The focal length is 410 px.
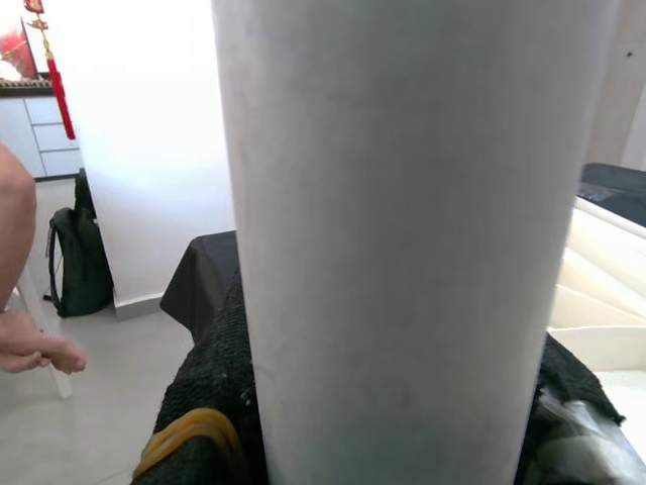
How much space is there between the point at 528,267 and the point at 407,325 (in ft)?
0.06

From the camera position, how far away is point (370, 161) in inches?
1.87

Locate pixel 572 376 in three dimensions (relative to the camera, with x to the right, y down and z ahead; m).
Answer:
(0.040, 0.022, 0.066)

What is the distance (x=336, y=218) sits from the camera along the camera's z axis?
0.165 ft

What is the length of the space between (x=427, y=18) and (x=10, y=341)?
99.6 cm

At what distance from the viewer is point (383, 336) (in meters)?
0.06

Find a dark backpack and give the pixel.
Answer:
[80, 263]

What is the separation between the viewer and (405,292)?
0.172ft

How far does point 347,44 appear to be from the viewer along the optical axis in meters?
0.04

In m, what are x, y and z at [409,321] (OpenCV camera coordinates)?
(0.011, 0.011, 0.054)

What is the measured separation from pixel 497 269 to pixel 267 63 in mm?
38

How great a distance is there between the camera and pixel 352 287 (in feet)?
0.17

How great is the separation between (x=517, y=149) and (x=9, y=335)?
993mm

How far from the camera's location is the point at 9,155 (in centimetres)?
75.4

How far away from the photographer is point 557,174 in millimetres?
50
